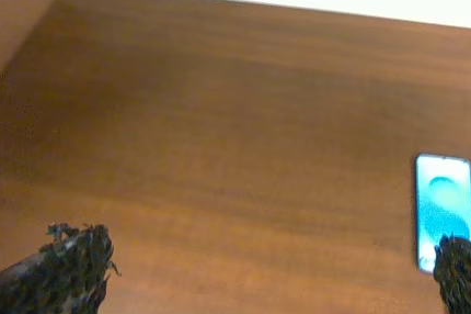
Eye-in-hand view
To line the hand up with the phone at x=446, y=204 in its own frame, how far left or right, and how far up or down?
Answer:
Right by 22.0 centimetres / down by 22.8 centimetres.
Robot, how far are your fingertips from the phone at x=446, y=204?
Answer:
44.1 centimetres.
